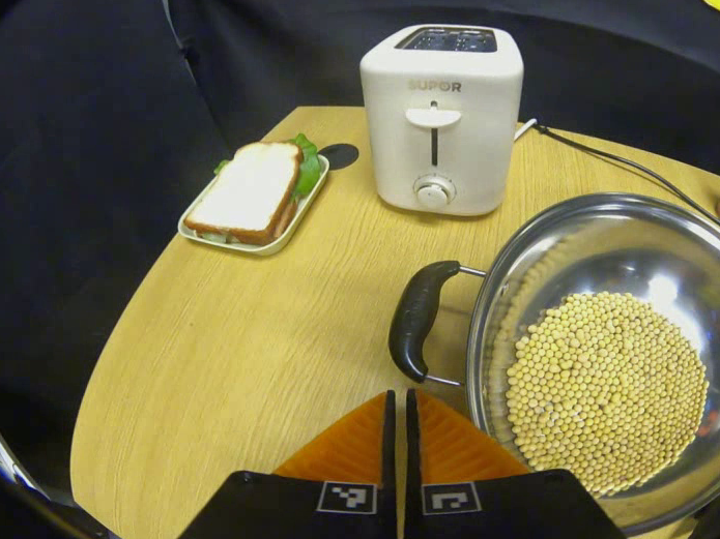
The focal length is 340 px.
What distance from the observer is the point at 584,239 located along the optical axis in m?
0.186

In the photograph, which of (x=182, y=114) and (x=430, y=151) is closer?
(x=430, y=151)

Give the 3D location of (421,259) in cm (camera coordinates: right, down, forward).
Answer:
(5.0, -0.9, 26.6)

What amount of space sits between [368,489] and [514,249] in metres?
0.159

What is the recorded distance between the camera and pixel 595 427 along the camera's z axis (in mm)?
152

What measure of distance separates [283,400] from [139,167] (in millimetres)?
540

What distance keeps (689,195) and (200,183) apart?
818 mm

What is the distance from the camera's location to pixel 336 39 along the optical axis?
1.317 feet

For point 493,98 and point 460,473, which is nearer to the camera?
point 460,473

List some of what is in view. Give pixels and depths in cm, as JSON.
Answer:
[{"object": "white toaster", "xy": [441, 124], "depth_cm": 19.3}, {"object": "tray", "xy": [264, 249], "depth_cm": 27.9}, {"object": "wooden table", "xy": [236, 356], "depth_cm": 23.6}]

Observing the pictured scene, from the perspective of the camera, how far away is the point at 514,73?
0.547 feet

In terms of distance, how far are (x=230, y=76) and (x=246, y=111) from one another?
0.090 metres

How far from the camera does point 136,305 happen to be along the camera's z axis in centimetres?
28.1

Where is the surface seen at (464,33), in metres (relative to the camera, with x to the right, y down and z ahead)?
(0.095, -0.275, 0.244)

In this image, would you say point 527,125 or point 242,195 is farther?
point 527,125

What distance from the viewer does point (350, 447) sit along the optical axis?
10.2cm

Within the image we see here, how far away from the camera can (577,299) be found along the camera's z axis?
20.2cm

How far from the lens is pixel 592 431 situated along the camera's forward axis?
151mm
